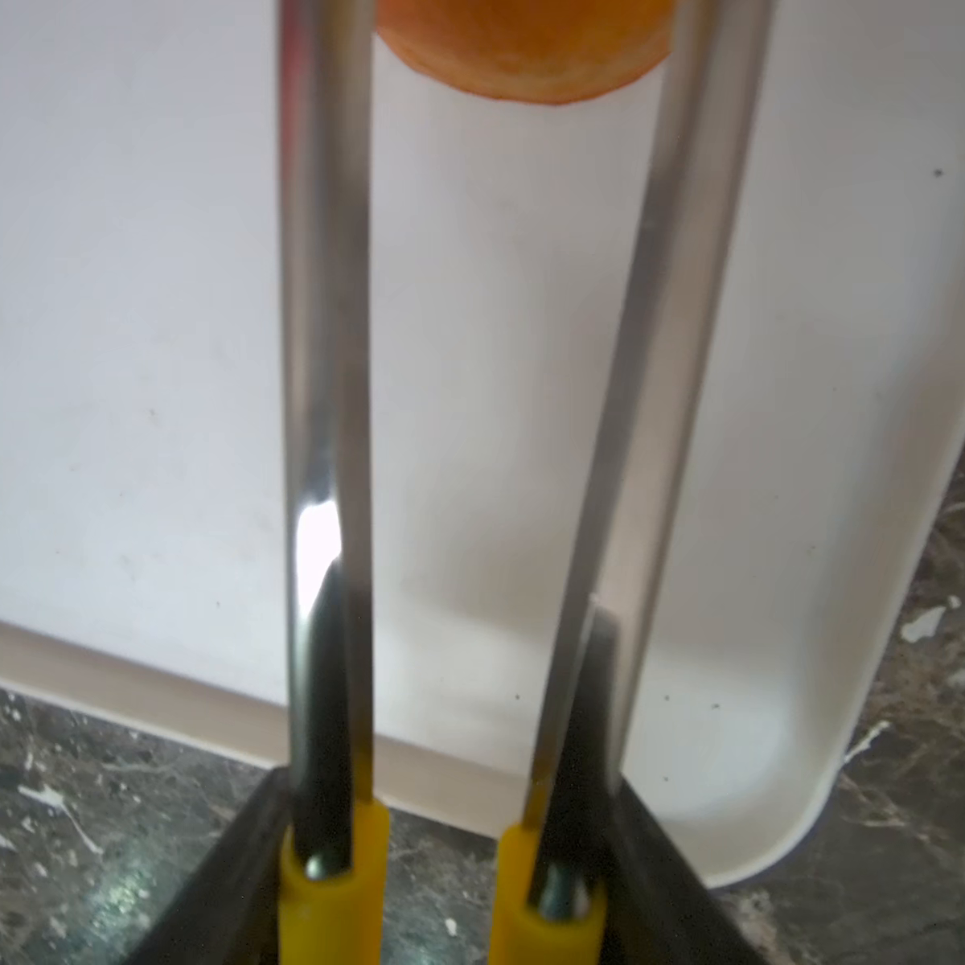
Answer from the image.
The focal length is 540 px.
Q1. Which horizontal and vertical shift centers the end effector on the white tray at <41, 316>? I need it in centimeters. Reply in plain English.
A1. 10.4 centimetres to the left and 6.1 centimetres up, roughly.

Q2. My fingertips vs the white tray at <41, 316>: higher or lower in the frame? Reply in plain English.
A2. In the frame, the fingertips appear lower than the white tray at <41, 316>.

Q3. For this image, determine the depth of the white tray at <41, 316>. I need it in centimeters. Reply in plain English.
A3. It's 14.0 centimetres away.

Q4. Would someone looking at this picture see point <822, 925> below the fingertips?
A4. Yes.

